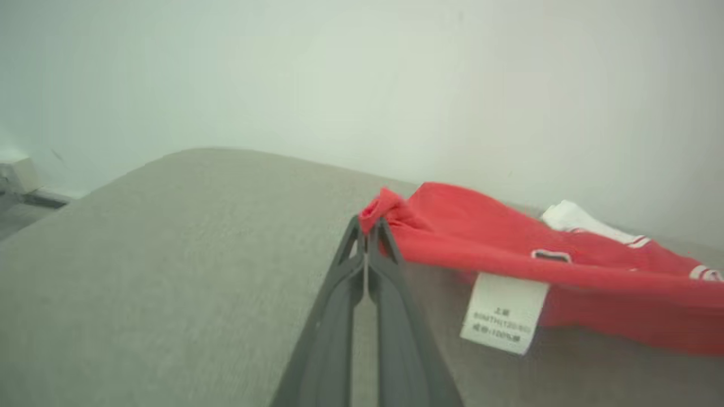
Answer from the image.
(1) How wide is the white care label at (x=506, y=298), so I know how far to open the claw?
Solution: 0.028 metres
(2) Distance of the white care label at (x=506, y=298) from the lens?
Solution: 0.114 metres
